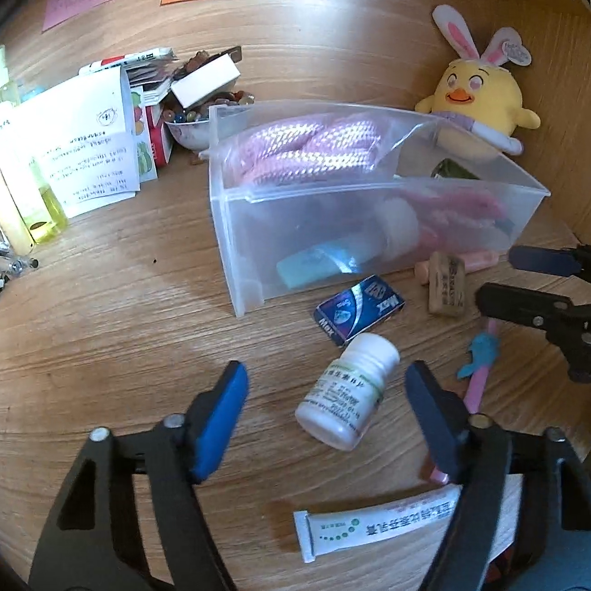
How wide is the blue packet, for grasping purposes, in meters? 0.028 m
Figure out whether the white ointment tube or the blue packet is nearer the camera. The white ointment tube
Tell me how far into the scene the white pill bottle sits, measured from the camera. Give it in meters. 0.103 m
